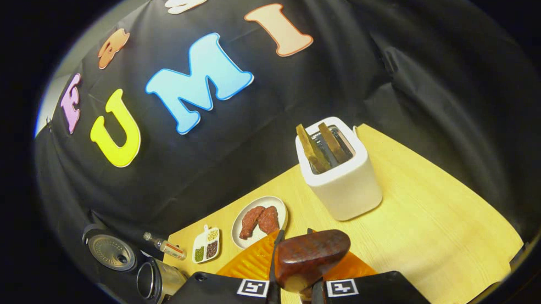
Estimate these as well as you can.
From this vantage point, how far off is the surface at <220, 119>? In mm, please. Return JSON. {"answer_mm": 619}
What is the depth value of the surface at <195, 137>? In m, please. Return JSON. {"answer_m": 0.628}
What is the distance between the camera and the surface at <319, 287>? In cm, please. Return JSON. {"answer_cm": 6.1}
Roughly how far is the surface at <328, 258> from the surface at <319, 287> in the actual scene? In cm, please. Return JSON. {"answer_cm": 2.9}
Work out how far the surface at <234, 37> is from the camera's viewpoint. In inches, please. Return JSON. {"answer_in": 20.5}
